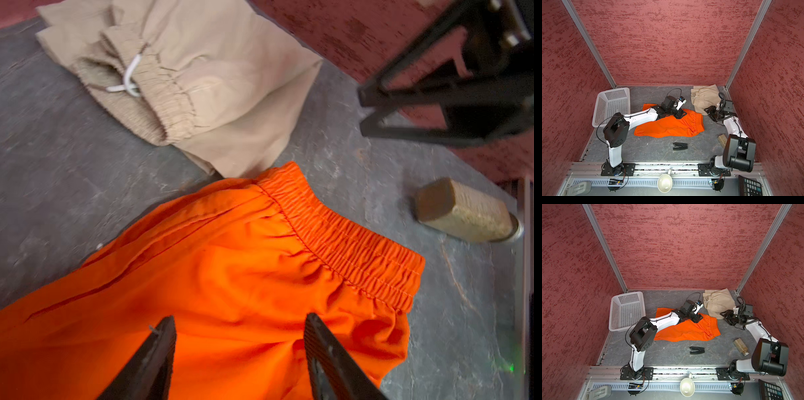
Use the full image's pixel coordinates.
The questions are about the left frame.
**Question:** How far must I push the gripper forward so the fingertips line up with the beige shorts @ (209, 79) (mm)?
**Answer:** approximately 233 millimeters

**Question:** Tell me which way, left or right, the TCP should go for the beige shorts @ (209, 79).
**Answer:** left

